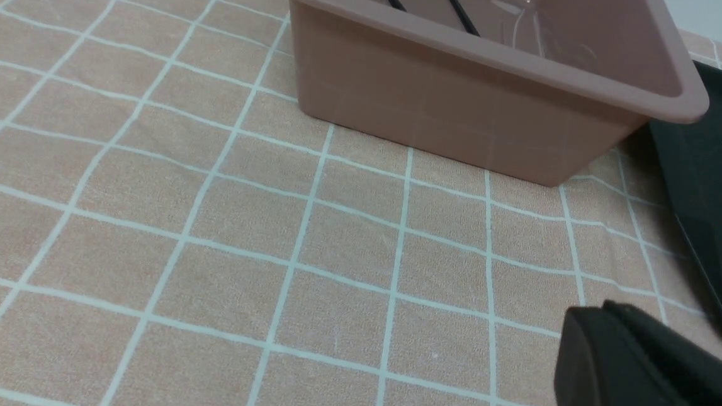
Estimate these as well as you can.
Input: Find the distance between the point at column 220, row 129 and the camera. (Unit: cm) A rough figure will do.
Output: Roughly 29 cm.
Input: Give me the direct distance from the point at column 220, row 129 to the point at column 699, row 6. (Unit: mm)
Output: Roughly 483 mm.
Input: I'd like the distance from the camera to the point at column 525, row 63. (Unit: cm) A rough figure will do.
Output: Roughly 24 cm.
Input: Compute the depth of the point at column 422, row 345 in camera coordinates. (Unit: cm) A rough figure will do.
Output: Roughly 24 cm.
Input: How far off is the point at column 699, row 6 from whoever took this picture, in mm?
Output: Roughly 532 mm.
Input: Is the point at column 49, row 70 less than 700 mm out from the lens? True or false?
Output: True.
